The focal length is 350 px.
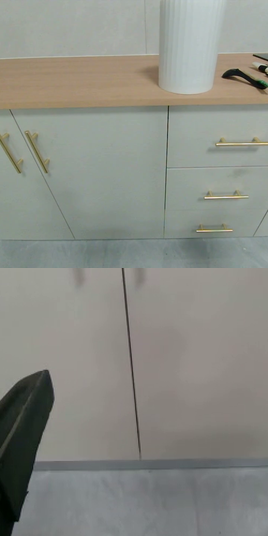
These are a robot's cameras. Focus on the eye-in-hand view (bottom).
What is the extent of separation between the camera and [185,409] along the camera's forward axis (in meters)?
0.64

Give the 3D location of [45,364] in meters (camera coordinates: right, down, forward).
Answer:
(-0.143, -0.060, 0.582)

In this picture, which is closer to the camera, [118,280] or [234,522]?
[118,280]

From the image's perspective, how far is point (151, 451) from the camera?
28.87 inches

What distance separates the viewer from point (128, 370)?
584mm

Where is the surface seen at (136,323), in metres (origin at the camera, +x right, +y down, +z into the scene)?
(0.004, -0.117, 0.521)

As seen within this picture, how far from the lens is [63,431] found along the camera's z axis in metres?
0.69

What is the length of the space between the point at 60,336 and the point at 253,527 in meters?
0.55

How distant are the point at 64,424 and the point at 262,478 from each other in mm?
467

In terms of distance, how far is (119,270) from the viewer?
46.6cm

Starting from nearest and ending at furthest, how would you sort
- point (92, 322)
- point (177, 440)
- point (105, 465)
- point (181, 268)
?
point (181, 268)
point (92, 322)
point (177, 440)
point (105, 465)

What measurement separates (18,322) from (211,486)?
543 millimetres

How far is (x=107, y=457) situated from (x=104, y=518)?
0.14 m

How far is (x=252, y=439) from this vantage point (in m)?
0.70

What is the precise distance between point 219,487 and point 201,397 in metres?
0.28

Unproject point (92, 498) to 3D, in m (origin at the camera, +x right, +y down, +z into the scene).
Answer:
(-0.092, 0.219, 0.807)

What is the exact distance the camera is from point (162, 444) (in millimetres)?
716

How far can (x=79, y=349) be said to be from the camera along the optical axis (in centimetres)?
55.7

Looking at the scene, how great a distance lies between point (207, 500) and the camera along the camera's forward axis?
2.567 feet

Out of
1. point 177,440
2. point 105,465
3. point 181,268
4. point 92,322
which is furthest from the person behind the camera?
point 105,465

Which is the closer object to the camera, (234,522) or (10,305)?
(10,305)

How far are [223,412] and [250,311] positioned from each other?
21.0 centimetres

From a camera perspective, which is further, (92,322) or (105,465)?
(105,465)
